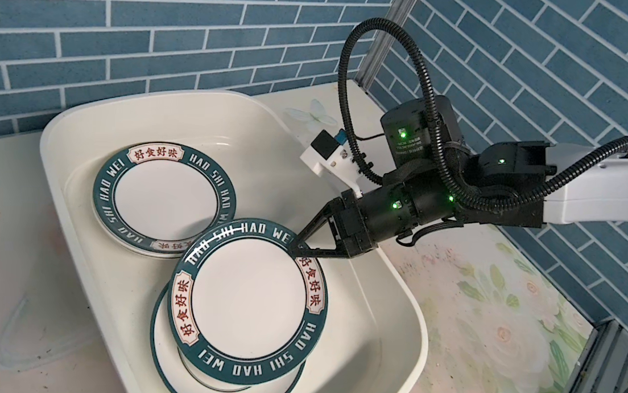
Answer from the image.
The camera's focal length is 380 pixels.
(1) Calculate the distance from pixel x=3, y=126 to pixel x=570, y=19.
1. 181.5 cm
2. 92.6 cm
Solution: 2
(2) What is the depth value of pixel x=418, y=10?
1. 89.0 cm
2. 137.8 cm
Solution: 1
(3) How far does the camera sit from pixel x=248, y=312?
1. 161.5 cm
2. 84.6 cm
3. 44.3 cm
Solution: 3
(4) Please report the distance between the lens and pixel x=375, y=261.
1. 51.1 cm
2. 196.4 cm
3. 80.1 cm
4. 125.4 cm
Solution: 1
